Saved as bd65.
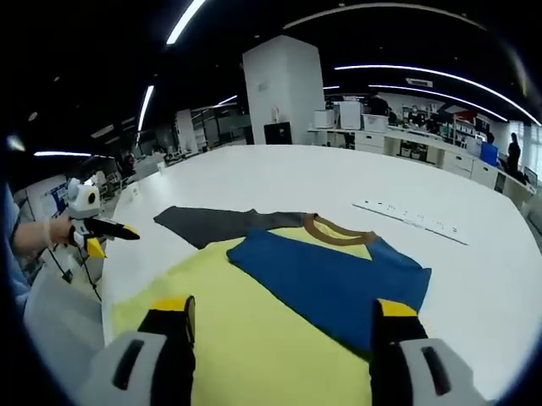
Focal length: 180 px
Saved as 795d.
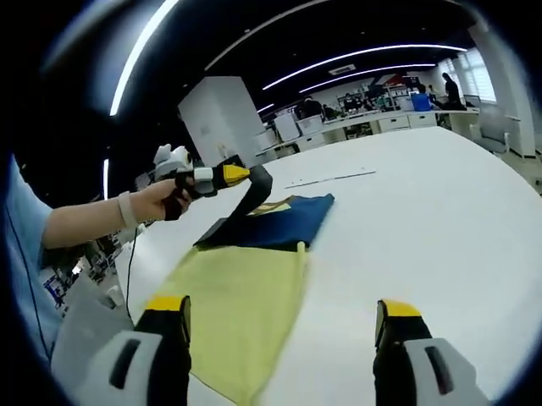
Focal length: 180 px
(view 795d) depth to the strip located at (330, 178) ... 477 millimeters.
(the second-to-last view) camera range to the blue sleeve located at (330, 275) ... 222 millimeters.
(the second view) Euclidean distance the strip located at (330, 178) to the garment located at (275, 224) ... 226 millimeters.
